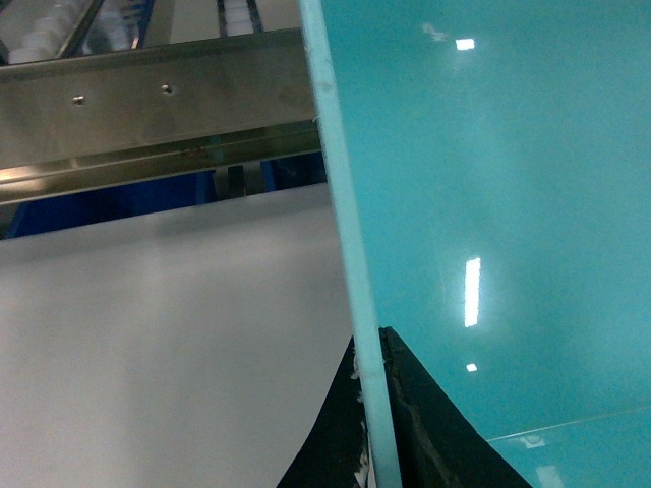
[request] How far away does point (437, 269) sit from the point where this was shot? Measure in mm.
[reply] About 180mm from the camera.
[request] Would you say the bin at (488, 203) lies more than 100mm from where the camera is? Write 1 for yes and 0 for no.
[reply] 1
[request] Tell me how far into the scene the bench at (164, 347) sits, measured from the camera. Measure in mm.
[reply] Around 346mm.
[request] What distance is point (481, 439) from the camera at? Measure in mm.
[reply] Roughly 66mm.
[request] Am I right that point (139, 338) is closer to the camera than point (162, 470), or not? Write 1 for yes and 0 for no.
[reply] 0
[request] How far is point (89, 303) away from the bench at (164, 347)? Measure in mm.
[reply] Best guess: 90mm.
